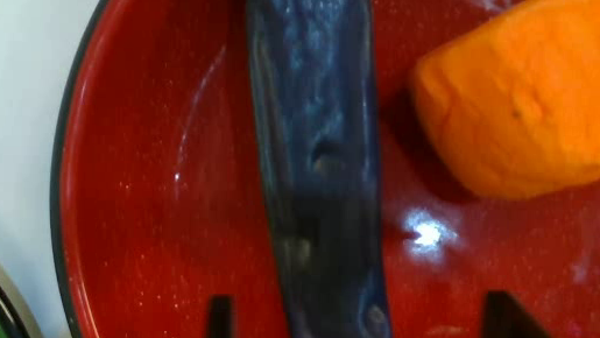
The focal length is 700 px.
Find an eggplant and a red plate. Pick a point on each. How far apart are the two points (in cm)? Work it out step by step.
Eggplant: at (311, 54), depth ≈ 20.0 cm
Red plate: at (161, 230), depth ≈ 23.7 cm
Offset across the image ≈ 6.9 cm
Depth offset = 23.7 − 20.0 = 3.7 cm
Distance = √(offset across the image² + depth offset²) = √(6.9² + 3.7²) = 7.8 cm
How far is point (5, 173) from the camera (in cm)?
24.8
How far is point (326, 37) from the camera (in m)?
0.200
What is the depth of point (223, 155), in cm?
24.1
